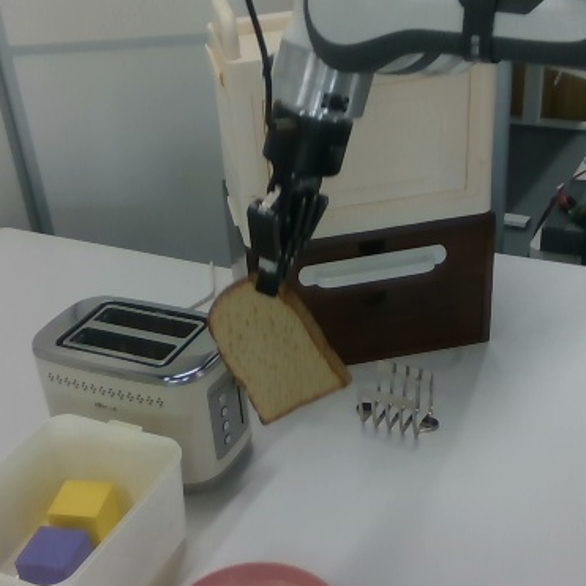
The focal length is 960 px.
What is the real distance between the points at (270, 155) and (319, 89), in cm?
7.8
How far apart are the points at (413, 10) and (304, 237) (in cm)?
31.0
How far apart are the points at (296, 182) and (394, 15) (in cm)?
22.7
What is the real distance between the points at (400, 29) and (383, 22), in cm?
1.3
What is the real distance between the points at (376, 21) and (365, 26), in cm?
0.9
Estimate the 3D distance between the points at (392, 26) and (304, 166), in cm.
20.0
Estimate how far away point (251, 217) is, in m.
0.86
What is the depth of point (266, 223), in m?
0.86
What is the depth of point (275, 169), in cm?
86.7
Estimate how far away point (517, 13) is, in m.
0.63
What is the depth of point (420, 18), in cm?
66.6
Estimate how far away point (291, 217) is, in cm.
89.2
